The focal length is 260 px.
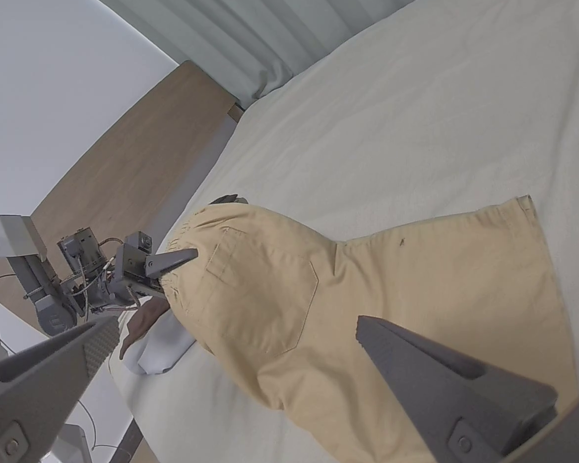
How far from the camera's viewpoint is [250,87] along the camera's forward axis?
1.262 meters

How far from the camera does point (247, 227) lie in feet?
1.045

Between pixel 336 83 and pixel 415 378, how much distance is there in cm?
86.9

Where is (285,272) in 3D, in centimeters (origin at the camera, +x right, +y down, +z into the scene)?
(-0.5, 5.1, 32.2)

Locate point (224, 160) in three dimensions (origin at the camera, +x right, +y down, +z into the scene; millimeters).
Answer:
(-277, -306, 1061)

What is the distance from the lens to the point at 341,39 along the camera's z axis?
0.978 meters

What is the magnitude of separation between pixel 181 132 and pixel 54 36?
2.883ft

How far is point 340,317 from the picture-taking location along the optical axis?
0.986 feet

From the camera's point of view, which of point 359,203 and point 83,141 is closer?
point 359,203

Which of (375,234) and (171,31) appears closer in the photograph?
(375,234)

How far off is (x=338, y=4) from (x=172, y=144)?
98.8 cm

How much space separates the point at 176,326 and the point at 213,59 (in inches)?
51.50

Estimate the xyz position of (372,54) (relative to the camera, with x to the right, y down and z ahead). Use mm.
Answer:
(288, -540, 695)

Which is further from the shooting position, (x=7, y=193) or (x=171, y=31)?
(x=171, y=31)

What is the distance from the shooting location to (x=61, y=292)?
0.983 feet

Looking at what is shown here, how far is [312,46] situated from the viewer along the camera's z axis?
1.039 m

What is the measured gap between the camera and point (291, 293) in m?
0.323

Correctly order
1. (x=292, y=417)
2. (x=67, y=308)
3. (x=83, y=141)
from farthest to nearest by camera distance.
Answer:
(x=83, y=141) > (x=67, y=308) > (x=292, y=417)

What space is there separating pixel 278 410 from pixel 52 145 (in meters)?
1.197

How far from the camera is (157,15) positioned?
0.930 metres

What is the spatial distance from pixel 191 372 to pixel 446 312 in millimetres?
407

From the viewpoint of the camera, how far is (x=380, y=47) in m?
0.686

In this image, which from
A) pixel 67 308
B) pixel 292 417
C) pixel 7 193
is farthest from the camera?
pixel 7 193
